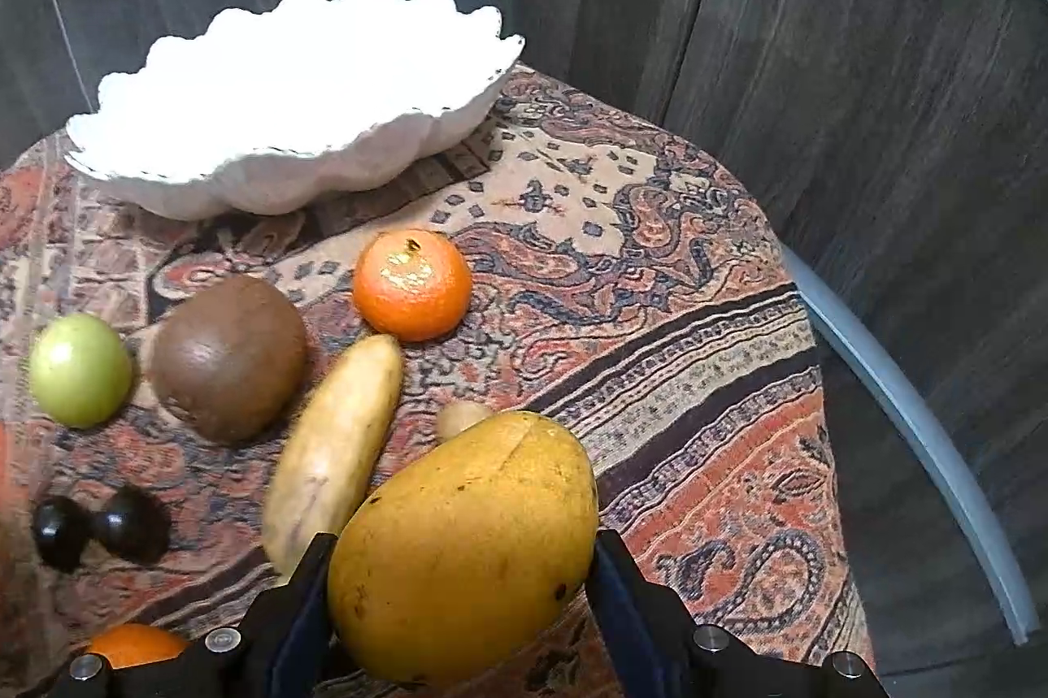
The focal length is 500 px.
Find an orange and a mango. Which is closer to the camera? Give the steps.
Orange: at (410, 279), depth ≈ 18.0 cm
Mango: at (468, 551), depth ≈ 9.2 cm
Compare the depths: 9.2 < 18.0
Closer: mango
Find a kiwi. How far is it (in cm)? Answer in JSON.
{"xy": [229, 357], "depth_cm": 15.0}
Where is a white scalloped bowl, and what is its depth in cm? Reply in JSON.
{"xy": [302, 100], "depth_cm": 30.3}
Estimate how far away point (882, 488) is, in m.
0.323
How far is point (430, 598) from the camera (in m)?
0.089
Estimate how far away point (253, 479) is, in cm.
17.0
